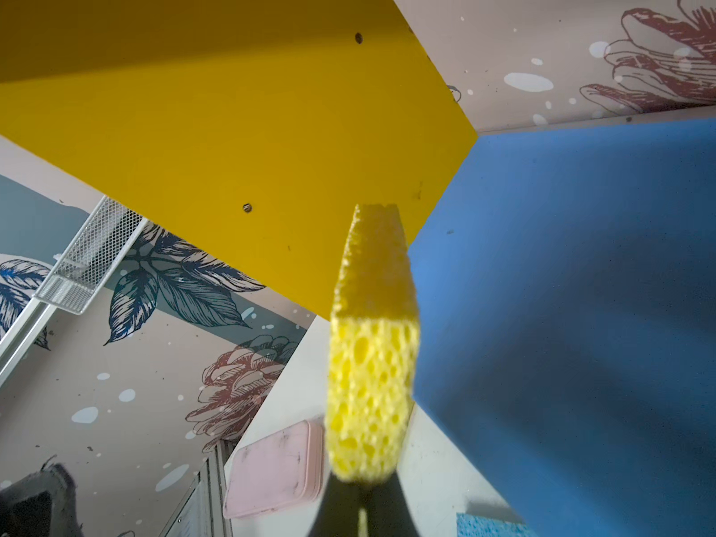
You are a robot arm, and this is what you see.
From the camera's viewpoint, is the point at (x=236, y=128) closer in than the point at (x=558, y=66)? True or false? True.
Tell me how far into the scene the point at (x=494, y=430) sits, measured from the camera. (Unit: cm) Estimated at 15.1 cm.
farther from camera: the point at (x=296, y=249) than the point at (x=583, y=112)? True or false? False.
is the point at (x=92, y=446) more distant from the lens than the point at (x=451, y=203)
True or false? True.
